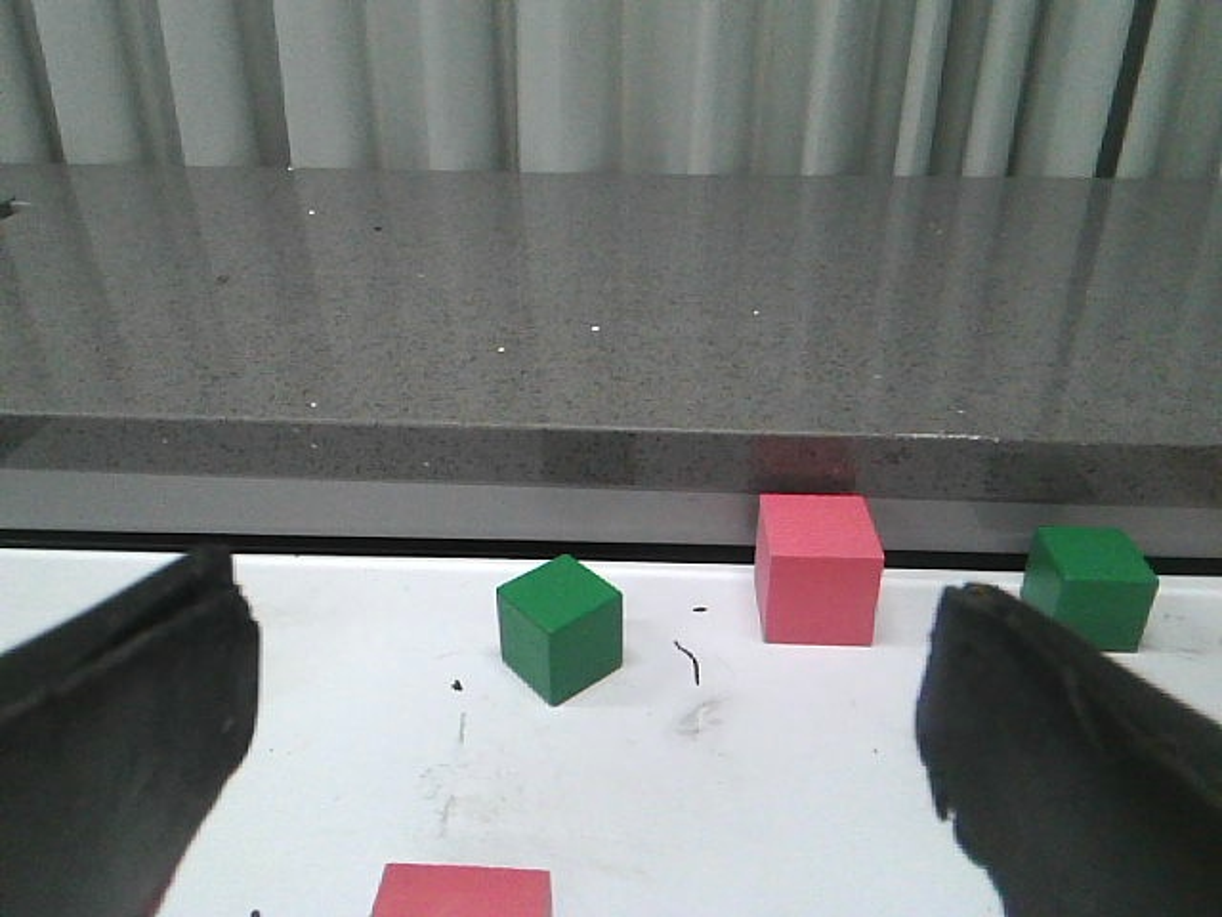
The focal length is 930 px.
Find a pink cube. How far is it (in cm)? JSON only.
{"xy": [816, 539], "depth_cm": 50.3}
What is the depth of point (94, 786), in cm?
7.4
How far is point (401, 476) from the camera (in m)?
0.570
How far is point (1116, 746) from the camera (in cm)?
7.3
